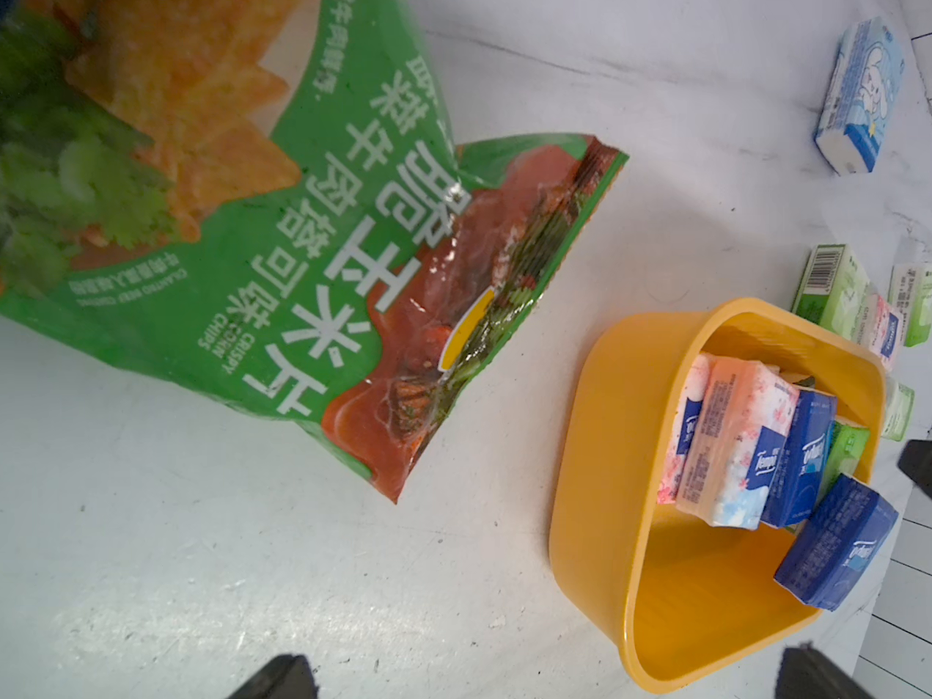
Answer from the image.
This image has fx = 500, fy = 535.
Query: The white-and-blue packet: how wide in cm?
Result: Approximately 4.7 centimeters
